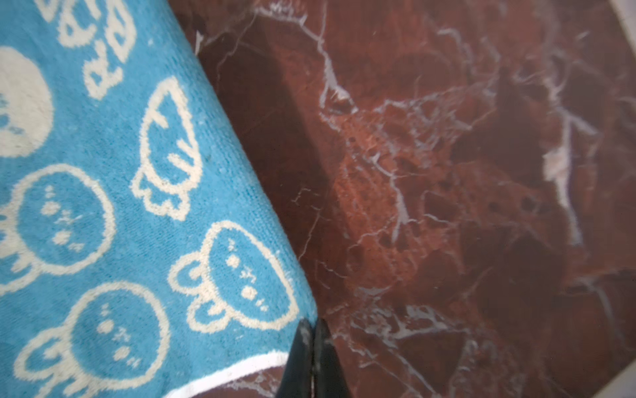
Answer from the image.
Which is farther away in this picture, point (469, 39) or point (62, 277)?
point (469, 39)
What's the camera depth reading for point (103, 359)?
11.5 cm
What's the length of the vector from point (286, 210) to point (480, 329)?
14.4 cm
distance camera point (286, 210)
13.1 cm
